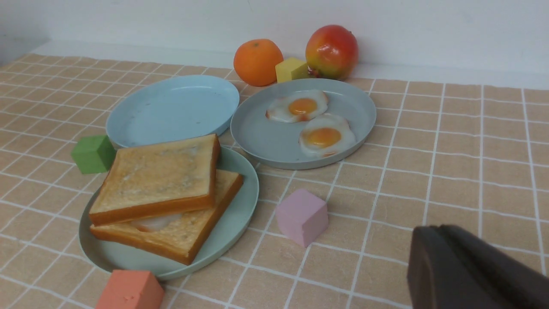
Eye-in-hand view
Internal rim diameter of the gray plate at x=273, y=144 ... 17.1 cm
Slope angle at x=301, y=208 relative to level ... 2 deg
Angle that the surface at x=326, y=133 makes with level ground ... 4 deg
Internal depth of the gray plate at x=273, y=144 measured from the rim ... 1.6 cm
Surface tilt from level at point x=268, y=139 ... 1 deg
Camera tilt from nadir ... 51 deg
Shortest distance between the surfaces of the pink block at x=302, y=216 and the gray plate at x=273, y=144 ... 6.2 cm
